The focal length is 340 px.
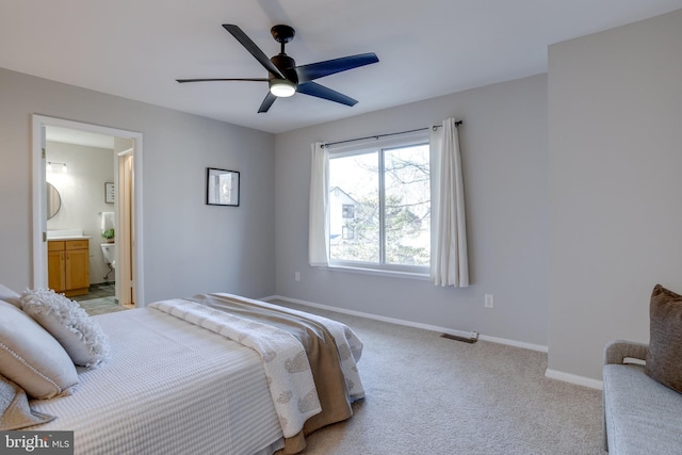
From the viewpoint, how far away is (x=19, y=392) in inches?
45.8

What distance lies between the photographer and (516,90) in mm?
3092

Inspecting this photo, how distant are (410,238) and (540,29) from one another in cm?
218

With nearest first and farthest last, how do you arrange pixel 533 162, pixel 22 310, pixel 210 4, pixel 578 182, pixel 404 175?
pixel 22 310 → pixel 210 4 → pixel 578 182 → pixel 533 162 → pixel 404 175

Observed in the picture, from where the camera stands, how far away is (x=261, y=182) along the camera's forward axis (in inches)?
191

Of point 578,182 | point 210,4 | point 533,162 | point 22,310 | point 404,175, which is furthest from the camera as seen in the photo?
point 404,175

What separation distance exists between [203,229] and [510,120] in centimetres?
356

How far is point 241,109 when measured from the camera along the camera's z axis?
3.86 m

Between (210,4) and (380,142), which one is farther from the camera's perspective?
(380,142)

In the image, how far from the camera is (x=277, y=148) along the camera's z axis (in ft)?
16.4

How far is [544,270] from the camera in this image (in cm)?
298

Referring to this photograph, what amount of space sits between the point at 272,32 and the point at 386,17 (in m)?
0.74

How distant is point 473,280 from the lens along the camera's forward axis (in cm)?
335

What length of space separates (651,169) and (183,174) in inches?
166

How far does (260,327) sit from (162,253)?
2.39 m

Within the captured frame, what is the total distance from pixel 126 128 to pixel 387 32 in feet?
9.16

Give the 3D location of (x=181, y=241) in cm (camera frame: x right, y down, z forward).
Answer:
(-186, 16, 397)

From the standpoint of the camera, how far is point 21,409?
1.09 meters

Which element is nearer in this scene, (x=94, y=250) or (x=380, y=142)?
(x=380, y=142)

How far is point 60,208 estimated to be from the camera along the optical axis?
5.51 metres

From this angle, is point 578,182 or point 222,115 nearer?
point 578,182

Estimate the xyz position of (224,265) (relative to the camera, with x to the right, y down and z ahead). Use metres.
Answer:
(-1.51, 0.50, 4.40)

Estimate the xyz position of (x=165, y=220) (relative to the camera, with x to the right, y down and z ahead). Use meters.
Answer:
(-1.96, -0.08, 3.81)
